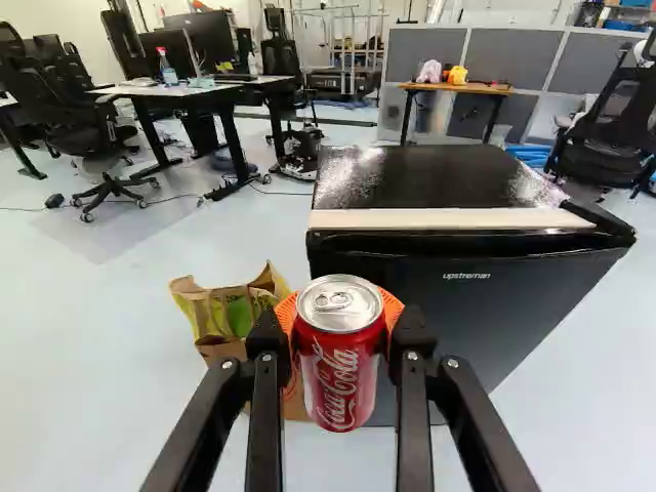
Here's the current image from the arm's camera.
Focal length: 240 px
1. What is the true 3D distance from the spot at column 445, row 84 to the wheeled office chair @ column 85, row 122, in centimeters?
295.2 cm
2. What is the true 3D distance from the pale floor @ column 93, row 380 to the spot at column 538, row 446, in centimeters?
166.9 cm
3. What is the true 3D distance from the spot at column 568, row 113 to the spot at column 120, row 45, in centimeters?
579.7 cm
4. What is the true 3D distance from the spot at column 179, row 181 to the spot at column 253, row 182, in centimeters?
76.2 cm
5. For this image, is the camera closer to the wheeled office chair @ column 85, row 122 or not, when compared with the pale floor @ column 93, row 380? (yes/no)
No
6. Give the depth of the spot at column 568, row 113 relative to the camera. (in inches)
97.8 in
